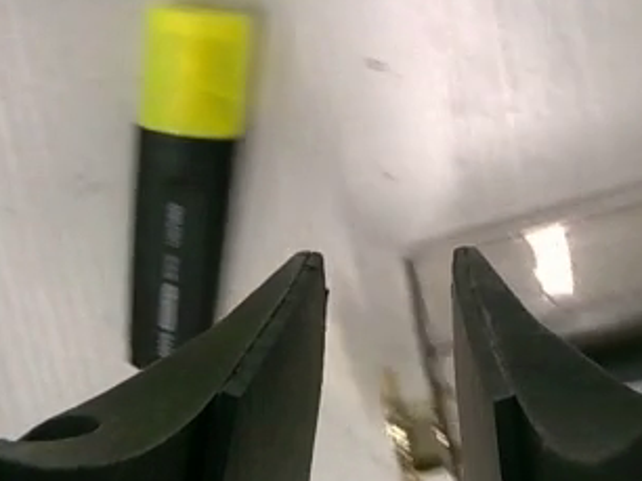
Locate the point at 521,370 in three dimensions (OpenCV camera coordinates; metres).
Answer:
(0.022, 0.014, 0.090)

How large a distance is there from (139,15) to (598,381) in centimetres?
17.8

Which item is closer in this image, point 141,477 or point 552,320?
point 141,477

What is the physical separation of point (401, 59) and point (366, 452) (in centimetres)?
12.8

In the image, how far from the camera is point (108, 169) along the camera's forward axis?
242mm

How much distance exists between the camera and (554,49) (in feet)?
0.757

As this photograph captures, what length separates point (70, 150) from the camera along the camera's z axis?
0.787 feet

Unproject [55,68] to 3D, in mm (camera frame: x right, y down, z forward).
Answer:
(-72, -47, 232)

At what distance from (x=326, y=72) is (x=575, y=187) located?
83mm

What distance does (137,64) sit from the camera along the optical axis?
231 mm

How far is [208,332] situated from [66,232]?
0.499 feet

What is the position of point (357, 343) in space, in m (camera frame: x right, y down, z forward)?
(0.012, 0.032, 0.262)

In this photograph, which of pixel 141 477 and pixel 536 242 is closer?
pixel 141 477

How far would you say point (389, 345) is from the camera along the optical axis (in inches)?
10.35

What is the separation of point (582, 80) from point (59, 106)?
148 mm

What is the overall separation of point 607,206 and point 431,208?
0.055m

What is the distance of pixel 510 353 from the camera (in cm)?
9.5

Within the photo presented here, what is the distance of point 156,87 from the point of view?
0.718 ft

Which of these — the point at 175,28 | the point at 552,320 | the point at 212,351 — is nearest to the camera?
the point at 212,351

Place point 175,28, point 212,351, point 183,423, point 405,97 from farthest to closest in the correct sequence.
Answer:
point 405,97
point 175,28
point 212,351
point 183,423

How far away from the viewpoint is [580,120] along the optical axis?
0.781ft

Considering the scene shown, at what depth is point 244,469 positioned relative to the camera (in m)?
0.087

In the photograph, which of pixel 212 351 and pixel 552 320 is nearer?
pixel 212 351
